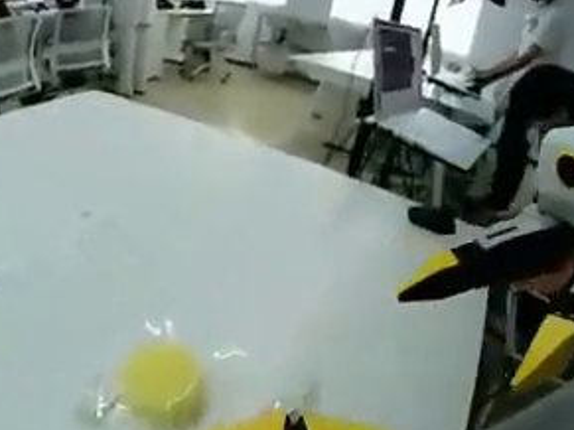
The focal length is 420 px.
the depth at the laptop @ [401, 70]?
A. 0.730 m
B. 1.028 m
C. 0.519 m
B
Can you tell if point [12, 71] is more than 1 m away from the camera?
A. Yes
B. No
A
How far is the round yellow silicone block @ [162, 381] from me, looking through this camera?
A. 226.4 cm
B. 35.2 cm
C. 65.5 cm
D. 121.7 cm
B
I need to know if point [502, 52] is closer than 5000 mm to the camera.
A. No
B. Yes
B
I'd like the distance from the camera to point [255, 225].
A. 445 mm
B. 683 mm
B
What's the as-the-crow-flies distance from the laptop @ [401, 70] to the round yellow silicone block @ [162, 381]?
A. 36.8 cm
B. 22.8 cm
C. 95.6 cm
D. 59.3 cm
C
